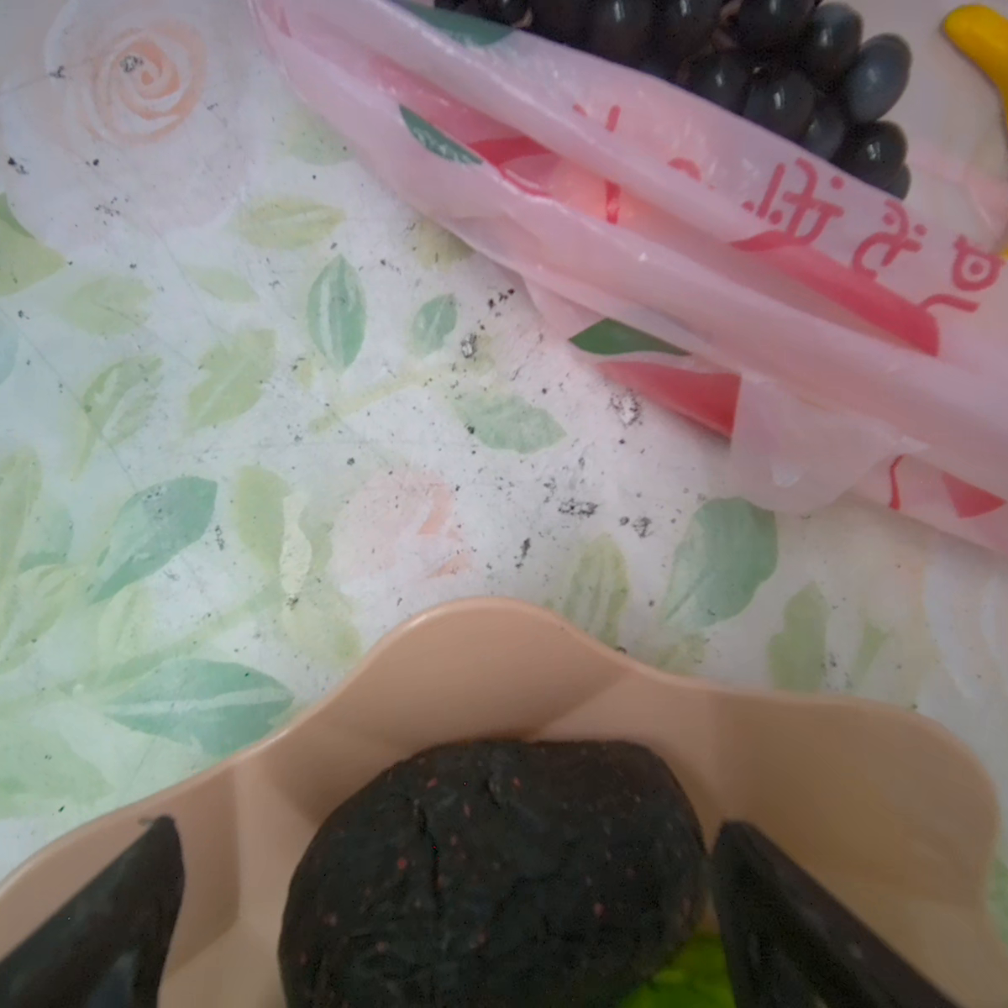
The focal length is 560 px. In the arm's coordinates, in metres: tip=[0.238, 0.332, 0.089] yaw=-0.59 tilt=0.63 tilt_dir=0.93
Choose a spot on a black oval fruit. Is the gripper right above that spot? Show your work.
Black oval fruit: at (496, 872)
Where the gripper would land: (440, 840)
Error right in the picture ≈ 0.010 m
Error up in the picture ≈ -0.004 m
Picture right, in the arm's axes = (cos(yaw), sin(yaw)) = (cos(-0.59), sin(-0.59)) = (0.831, -0.556)
Picture up, in the arm's axes = (-sin(yaw), cos(yaw)) = (0.556, 0.831)
Move = error right · picture right + error up · picture up = 0.010 · (0.831, -0.556) + (-0.004) · (0.556, 0.831) = (0.006, -0.009) m
Target = tip + move = (0.238, 0.332) + (0.006, -0.009) = (0.244, 0.323) m
Length of the move = √(0.006² + (-0.009)²) = 0.011 m
Lined up (within 0.02 m)? 0.011 < 0.02, so yes
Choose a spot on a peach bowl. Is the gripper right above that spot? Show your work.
Peach bowl: at (530, 664)
Where the gripper would land: (440, 840)
Error right in the picture ≈ 0.019 m
Error up in the picture ≈ 0.029 m
Picture right, in the arm's axes = (cos(yaw), sin(yaw)) = (cos(-0.59), sin(-0.59)) = (0.831, -0.556)
Picture up, in the arm's axes = (-sin(yaw), cos(yaw)) = (0.556, 0.831)
Move = error right · picture right + error up · picture up = 0.019 · (0.831, -0.556) + 0.029 · (0.556, 0.831) = (0.032, 0.014) m
Target = tip + move = (0.238, 0.332) + (0.032, 0.014) = (0.270, 0.346) m
Length of the move = √(0.032² + 0.014²) = 0.035 m
Lined up (within 0.02 m)? 0.035 ≥ 0.02, so no
